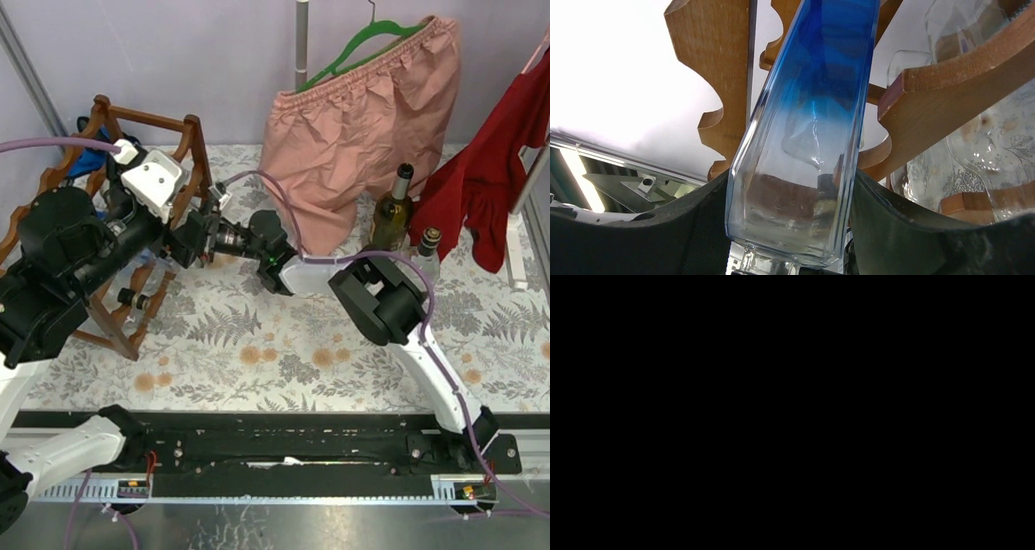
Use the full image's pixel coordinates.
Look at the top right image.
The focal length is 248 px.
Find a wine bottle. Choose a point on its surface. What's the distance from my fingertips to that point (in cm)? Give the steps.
Where the fingertips would meet: pixel (793, 170), depth ≈ 14.9 cm
Wine bottle: pixel (814, 114), depth ≈ 13.2 cm
Forward = object depth − fingertip depth = 13.2 − 14.9 = -1.7 cm
Right of the fingertips ≈ 1.1 cm
Down from the fingertips ≈ -3.2 cm
Straight-line distance = √(forward² + right² + down²) = √((-1.7)² + 1.1² + (-3.2)²) = 3.8 cm
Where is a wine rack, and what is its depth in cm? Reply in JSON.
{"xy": [716, 57], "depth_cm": 12.0}
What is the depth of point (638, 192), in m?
0.769
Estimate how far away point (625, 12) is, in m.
0.480
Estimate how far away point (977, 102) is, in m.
0.105
